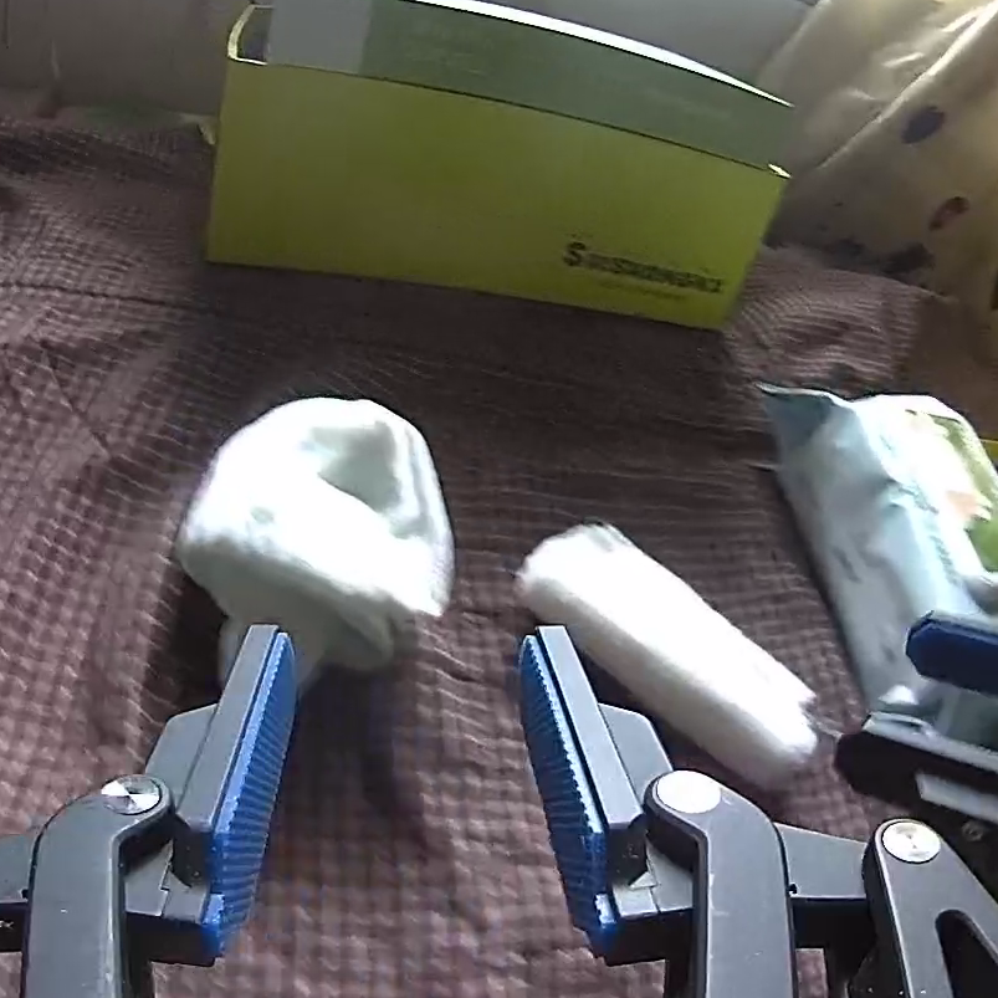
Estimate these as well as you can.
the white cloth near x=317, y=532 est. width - 70 millimeters
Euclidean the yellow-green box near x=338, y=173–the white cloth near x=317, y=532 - 192 millimeters
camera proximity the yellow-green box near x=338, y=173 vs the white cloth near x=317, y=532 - The white cloth
